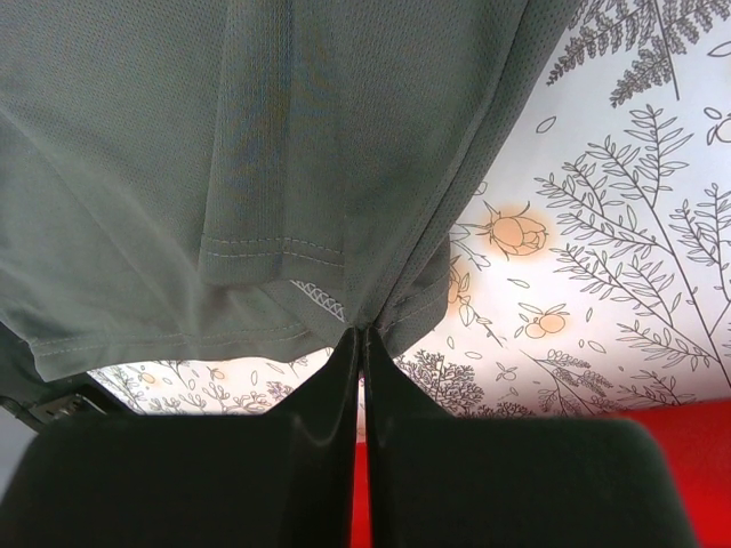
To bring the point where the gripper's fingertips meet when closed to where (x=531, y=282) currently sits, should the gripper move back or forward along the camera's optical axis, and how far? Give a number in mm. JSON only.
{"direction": "forward", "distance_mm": 21}

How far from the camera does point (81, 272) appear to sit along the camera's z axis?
0.22 m

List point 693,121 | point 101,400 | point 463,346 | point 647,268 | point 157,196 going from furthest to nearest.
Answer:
point 101,400 > point 463,346 > point 157,196 > point 647,268 > point 693,121

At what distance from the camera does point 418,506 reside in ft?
0.10

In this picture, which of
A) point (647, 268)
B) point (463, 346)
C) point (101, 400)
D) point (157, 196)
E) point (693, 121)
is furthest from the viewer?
point (101, 400)

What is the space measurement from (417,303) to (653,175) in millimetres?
88

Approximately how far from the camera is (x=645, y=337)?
0.569 ft

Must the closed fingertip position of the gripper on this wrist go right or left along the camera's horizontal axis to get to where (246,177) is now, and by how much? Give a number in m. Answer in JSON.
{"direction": "left", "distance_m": 0.041}

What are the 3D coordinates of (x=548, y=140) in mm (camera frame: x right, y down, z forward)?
(56, -42, 137)

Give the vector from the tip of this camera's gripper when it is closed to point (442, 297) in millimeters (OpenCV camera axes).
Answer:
(32, -12, 29)

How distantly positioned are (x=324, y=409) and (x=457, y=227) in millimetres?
101

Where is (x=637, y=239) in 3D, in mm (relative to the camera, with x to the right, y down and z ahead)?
(92, -13, 150)

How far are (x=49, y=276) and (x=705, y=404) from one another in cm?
31.1

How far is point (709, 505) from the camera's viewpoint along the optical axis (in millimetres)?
151

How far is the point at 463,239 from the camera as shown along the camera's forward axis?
0.17 metres

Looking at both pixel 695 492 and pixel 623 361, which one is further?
pixel 623 361

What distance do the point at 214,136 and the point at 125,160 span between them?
0.04 metres

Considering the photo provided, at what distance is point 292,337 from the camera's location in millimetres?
206

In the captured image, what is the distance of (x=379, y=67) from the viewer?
5.19 inches

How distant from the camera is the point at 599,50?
0.12 meters

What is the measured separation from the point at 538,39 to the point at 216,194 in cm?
11.4

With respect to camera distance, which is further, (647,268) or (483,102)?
(647,268)

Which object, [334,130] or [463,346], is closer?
[334,130]

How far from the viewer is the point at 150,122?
0.536ft

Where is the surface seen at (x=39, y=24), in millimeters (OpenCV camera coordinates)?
(-110, -86, 150)

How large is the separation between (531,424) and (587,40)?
123 mm

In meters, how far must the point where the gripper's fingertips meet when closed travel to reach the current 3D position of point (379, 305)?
0.01
